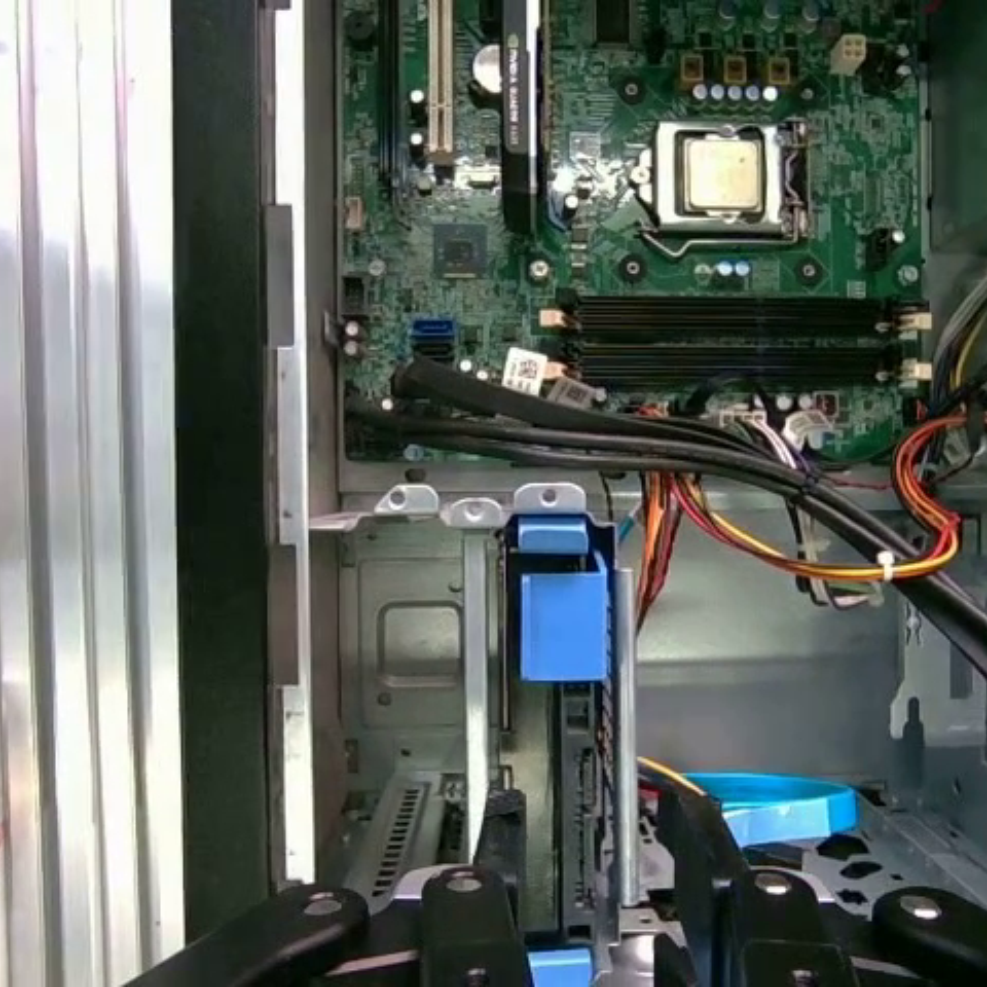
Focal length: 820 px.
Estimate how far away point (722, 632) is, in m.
0.359
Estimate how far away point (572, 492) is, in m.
0.197
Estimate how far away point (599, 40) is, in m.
0.337
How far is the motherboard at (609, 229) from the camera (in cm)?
34.6
